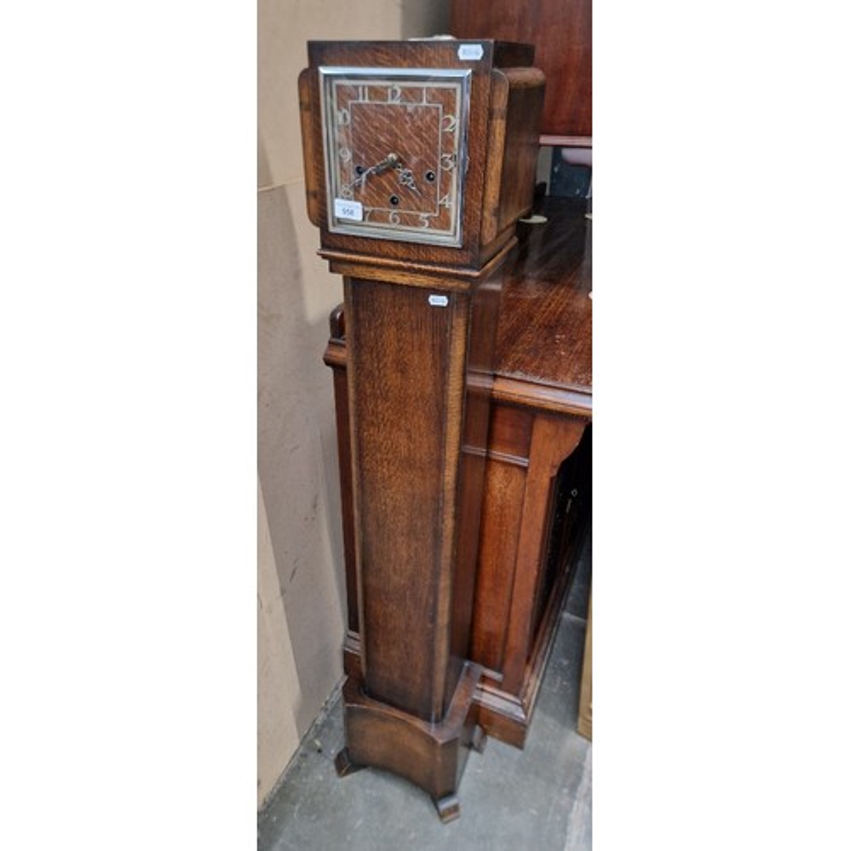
Measured from the camera, the silvered square dial at (395,152) is 1.06 m away.
For the clock hand at (376,169) versus the wooden sideboard at (514,468), the deeper object is the wooden sideboard.
The breadth of the silvered square dial at (395,152) is about 0.22 m.
Straight-line distance, the tall oak clock case at (416,359) to the clock hand at (376,169): 0.28 m.
